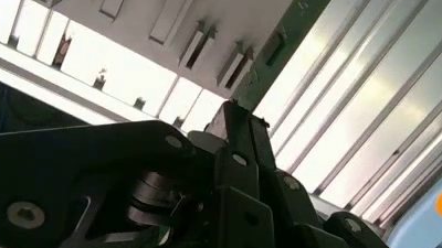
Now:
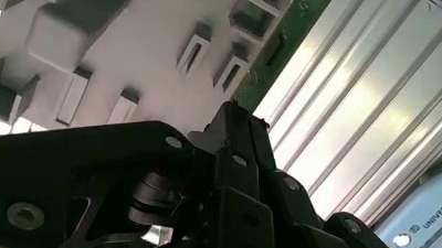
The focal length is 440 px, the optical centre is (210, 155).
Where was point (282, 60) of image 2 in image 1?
moved
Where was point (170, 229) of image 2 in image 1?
on the gripper
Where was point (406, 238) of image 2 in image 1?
out of view
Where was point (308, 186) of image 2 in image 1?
[386, 103]
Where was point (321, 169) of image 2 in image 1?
[403, 80]
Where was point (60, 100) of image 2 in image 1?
out of view
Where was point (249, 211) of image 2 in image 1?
on the gripper
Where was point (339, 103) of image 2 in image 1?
out of view
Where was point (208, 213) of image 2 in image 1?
on the gripper
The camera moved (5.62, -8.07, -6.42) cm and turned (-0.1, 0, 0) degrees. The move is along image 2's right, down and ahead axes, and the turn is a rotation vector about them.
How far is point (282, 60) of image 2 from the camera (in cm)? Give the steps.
Match in image 1: it moved, so can't triangulate
Depth by eye ≈ 16.6 cm
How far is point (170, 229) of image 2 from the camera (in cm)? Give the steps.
Match in image 1: it moves with the camera, so can't triangulate
Depth by eye ≈ 11.6 cm
